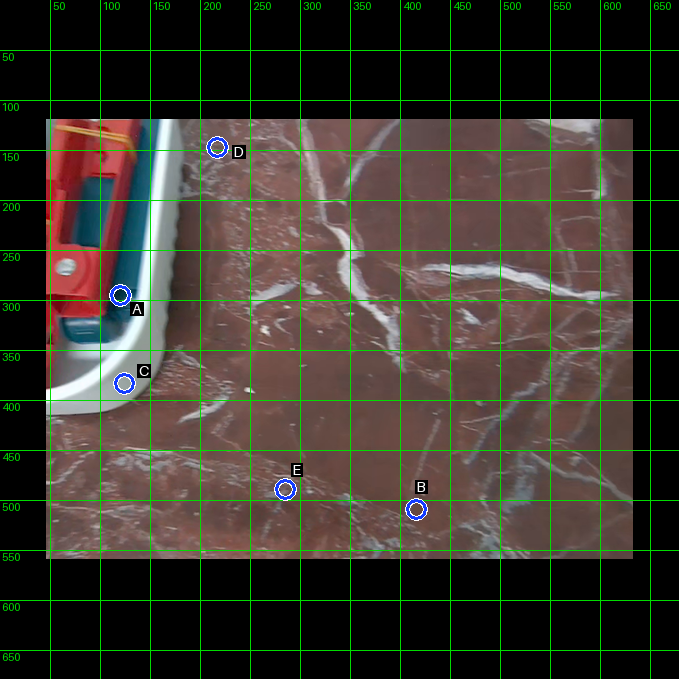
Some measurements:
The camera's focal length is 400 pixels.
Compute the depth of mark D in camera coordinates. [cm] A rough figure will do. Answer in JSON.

{"result_cm": 32}

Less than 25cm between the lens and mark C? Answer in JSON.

{"result": true}

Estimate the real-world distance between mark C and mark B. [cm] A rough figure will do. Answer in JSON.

{"result_cm": 18}

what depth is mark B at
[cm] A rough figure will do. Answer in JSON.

{"result_cm": 23}

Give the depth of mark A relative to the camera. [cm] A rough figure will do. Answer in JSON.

{"result_cm": 23}

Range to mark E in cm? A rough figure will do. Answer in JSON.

{"result_cm": 23}

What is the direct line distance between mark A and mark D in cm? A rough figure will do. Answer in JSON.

{"result_cm": 15}

